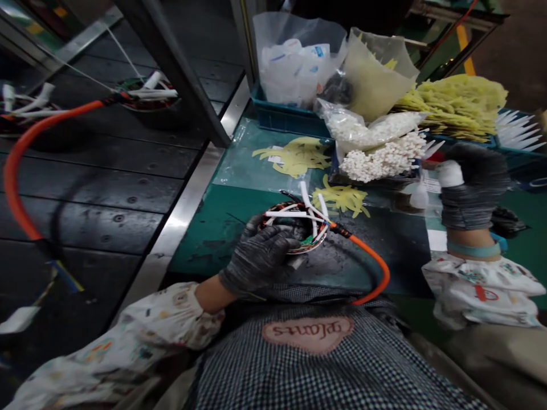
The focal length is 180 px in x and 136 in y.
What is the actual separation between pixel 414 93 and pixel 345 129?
0.255 meters

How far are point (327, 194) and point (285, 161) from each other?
14.5 centimetres

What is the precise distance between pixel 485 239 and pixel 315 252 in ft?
0.849

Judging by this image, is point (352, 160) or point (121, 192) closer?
point (352, 160)

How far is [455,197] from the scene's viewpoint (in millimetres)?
188

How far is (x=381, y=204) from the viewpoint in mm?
378

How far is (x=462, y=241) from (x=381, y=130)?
24.8 cm

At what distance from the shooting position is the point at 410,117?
257 mm

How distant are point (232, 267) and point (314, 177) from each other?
0.959 ft

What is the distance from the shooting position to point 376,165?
0.275 meters

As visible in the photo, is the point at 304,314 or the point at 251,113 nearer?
the point at 304,314

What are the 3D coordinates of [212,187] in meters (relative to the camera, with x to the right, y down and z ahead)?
(-0.121, -0.048, 0.403)

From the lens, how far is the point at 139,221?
1.331 ft

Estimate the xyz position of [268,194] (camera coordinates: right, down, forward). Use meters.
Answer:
(-0.008, -0.031, 0.392)

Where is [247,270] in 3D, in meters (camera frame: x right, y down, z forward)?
(-0.035, 0.125, 0.266)

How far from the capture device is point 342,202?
1.242 ft

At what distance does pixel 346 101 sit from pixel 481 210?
350 mm

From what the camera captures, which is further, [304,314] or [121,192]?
[121,192]

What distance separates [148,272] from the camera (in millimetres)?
366

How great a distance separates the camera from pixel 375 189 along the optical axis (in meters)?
0.388

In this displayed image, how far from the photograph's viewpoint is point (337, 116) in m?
0.268
